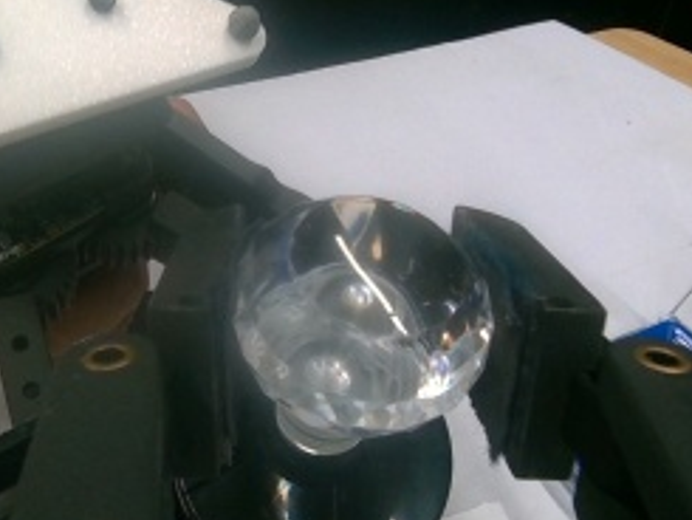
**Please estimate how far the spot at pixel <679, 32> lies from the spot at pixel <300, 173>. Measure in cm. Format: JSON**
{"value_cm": 127.2}

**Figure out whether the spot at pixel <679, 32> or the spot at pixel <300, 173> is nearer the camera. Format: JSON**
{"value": "spot at pixel <300, 173>"}

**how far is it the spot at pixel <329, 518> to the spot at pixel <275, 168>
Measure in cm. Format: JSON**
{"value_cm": 29.9}

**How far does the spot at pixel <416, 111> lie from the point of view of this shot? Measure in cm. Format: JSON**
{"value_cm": 43.4}

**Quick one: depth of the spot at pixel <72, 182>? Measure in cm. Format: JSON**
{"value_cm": 12.5}

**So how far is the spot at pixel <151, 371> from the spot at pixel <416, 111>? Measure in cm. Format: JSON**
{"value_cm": 39.1}

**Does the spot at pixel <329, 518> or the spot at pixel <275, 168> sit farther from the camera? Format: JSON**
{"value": "spot at pixel <275, 168>"}

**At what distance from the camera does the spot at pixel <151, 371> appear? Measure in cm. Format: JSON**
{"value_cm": 6.8}

